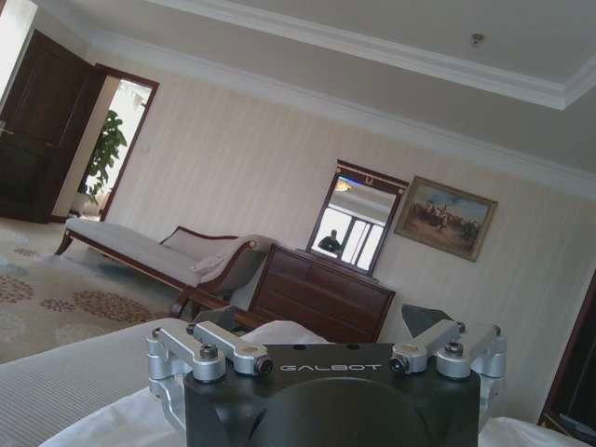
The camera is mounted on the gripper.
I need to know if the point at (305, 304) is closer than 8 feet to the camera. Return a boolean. False
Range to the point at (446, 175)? 11.6 feet
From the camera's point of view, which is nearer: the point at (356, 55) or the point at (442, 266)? The point at (356, 55)
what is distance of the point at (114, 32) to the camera 13.6 feet
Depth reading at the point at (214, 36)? 11.0 feet
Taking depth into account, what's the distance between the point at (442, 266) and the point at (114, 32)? 14.4 feet
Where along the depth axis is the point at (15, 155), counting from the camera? 12.6 feet
